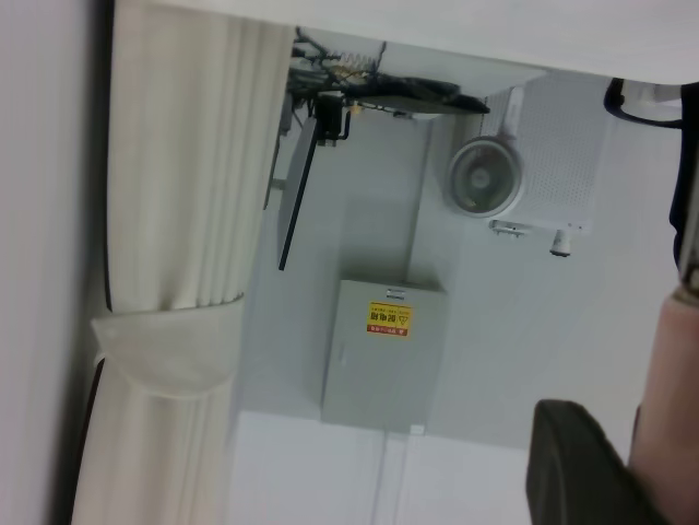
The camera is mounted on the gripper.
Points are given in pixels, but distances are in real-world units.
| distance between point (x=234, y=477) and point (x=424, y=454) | 35.1 inches |
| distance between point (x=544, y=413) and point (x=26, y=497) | 27.3 inches |
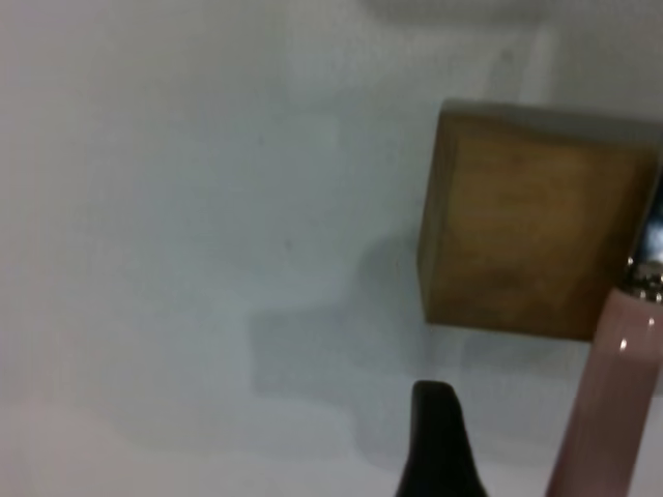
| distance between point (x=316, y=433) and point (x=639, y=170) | 3.9 inches |
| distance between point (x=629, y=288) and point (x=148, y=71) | 4.1 inches |
